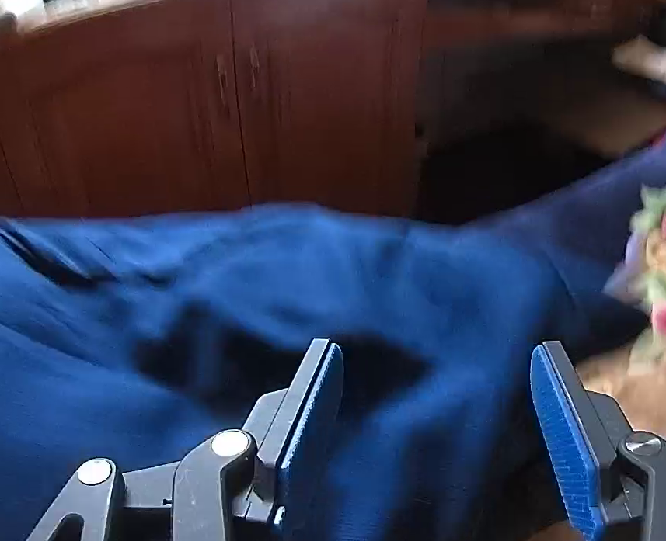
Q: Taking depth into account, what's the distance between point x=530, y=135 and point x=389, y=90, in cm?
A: roughly 30.9 centimetres
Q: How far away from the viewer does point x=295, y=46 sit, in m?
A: roughly 0.752 metres
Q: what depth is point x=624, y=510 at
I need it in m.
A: roughly 0.058 metres
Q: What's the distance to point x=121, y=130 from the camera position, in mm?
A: roughly 687 millimetres
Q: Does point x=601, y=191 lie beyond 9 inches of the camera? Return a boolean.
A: true
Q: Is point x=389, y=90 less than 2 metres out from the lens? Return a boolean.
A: true
